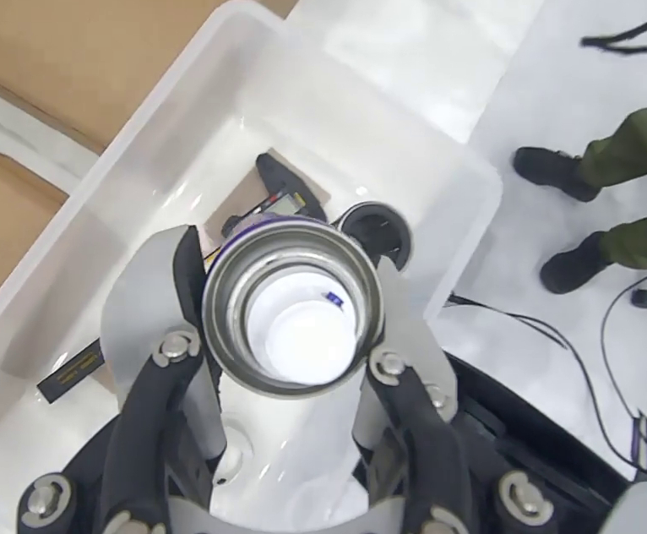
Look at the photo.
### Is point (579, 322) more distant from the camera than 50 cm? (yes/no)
Yes.

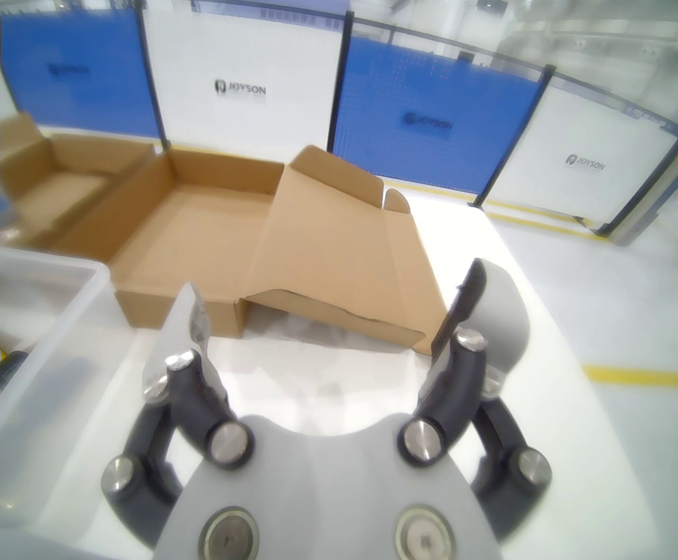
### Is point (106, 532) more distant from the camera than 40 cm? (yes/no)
No.

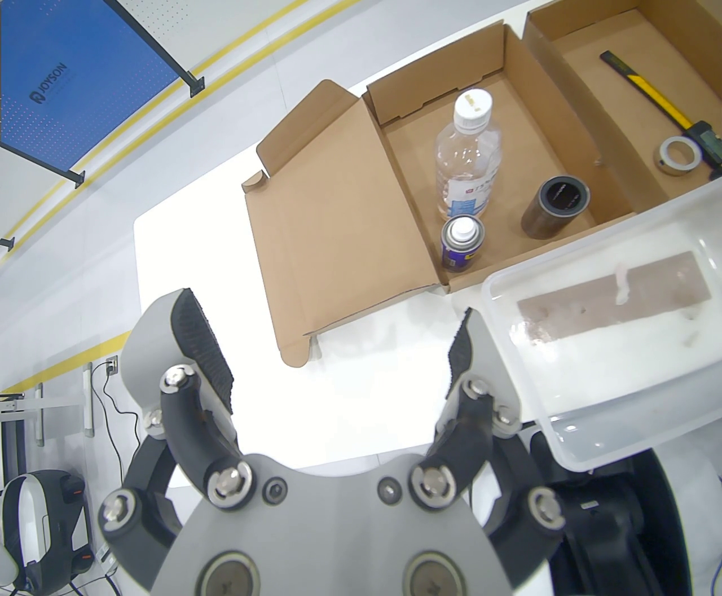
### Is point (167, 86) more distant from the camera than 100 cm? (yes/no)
Yes.

